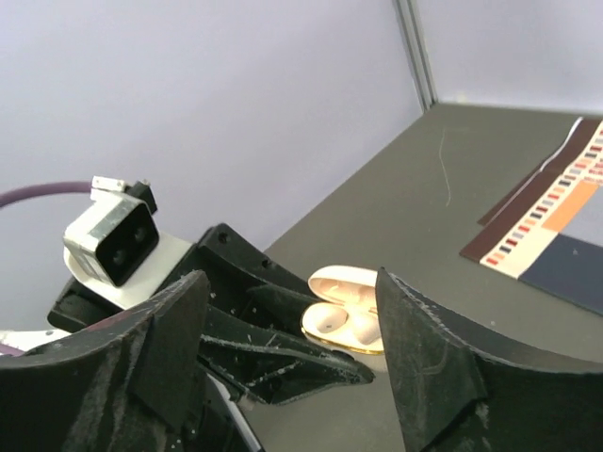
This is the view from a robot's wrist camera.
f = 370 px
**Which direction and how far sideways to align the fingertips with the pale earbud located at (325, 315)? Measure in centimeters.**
1.7 cm to the right.

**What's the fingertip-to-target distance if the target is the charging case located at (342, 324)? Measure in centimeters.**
5.5 cm.

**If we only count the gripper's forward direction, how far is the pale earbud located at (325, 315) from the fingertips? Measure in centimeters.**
1.0 cm.

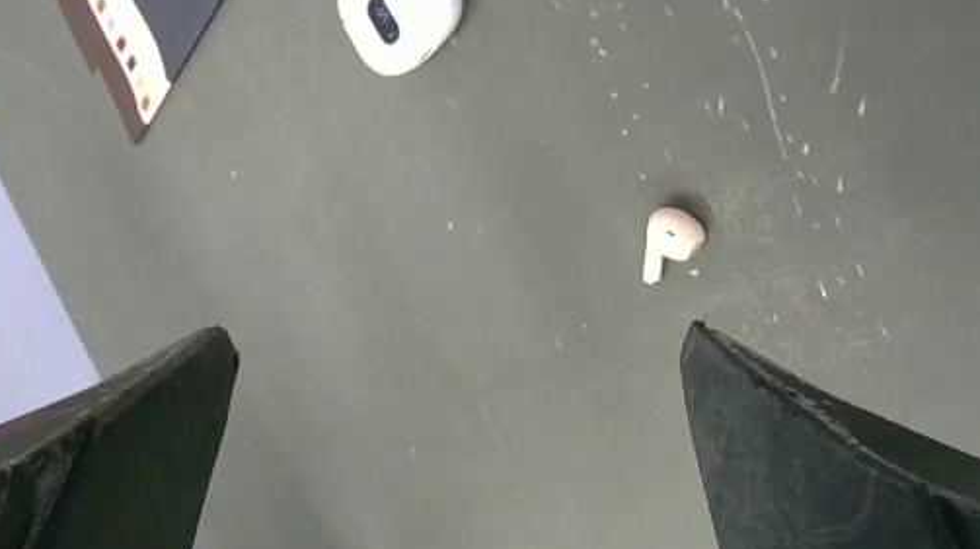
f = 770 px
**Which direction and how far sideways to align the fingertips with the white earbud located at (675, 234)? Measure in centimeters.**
6.6 cm to the right.

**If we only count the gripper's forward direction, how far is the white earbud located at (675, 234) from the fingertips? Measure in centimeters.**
7.4 cm.

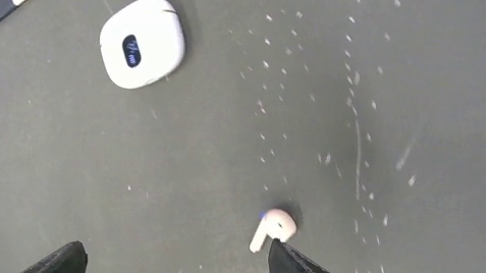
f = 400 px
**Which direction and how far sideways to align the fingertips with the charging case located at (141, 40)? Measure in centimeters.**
2.2 cm to the left.

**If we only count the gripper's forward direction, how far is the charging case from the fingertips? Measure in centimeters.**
13.2 cm.

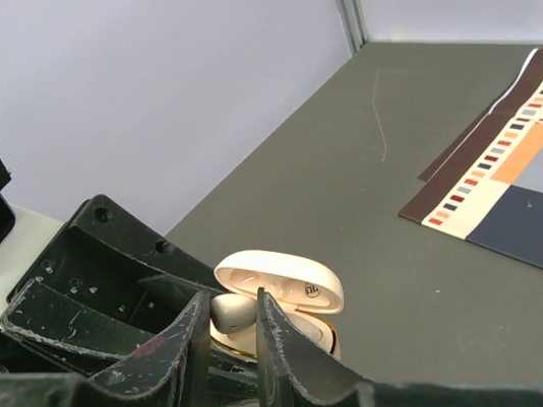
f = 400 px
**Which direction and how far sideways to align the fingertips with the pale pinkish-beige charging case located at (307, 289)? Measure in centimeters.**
2.7 cm to the right.

